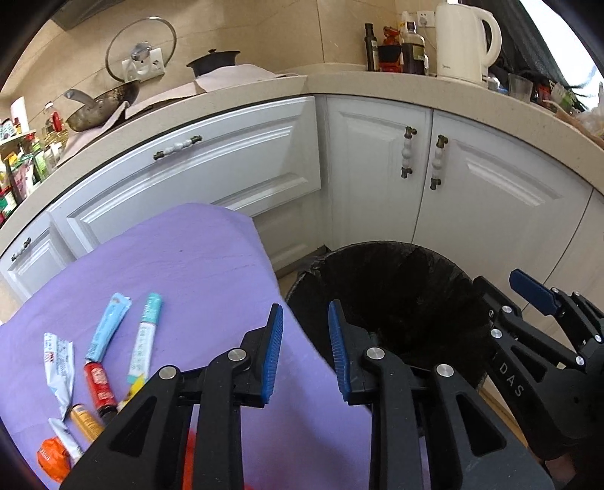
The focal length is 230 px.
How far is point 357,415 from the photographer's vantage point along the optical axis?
114mm

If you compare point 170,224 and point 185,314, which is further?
point 170,224

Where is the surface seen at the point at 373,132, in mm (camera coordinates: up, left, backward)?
(294, -168, -491)

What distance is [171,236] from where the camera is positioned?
0.278 m

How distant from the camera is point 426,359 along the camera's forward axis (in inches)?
12.47

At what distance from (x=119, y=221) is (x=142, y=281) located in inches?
14.12

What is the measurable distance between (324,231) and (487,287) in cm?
82.1

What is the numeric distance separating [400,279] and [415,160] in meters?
0.270

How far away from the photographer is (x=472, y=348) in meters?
0.222

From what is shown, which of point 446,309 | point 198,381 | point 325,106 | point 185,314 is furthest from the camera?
point 325,106

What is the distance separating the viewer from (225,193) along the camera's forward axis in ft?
1.890

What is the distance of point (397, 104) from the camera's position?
388 millimetres

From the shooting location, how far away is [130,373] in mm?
135

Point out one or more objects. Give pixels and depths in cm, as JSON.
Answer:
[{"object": "trash bin", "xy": [396, 294], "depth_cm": 36.7}, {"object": "purple-covered bench", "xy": [181, 264], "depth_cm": 23.3}]

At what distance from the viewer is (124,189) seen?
0.405 metres

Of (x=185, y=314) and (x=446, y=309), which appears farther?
(x=446, y=309)

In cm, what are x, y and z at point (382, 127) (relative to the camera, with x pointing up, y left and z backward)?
(29.3, -18.2, -46.1)

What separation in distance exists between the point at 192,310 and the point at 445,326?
1.126ft
